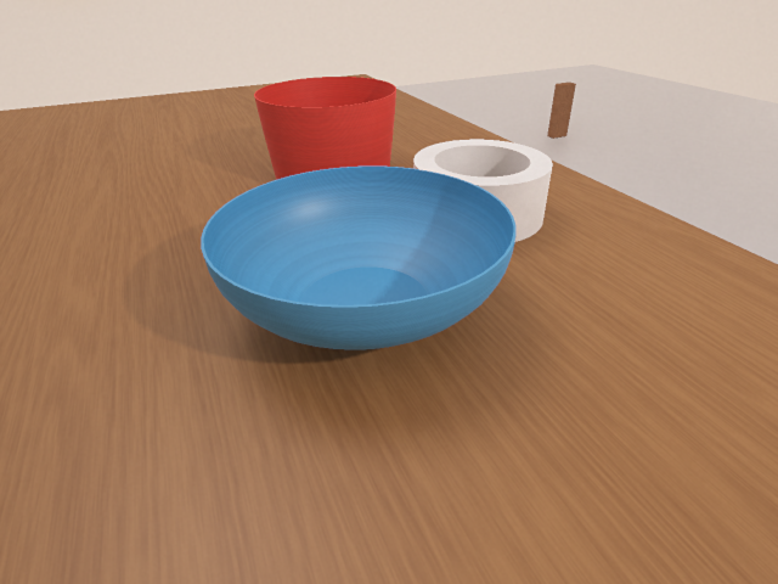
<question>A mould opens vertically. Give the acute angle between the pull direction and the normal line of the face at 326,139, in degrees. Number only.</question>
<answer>84</answer>
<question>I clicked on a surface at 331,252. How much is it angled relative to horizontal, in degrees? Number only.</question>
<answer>32</answer>
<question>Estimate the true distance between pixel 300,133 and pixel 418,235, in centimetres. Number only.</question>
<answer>16</answer>
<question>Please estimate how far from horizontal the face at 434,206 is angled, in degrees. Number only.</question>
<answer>64</answer>
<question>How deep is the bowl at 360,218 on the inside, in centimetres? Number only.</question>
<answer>6</answer>
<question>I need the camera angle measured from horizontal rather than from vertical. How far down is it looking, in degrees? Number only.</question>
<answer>34</answer>
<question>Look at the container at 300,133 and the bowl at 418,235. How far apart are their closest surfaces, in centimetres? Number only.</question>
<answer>9</answer>
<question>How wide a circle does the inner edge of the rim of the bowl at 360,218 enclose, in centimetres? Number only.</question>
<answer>17</answer>
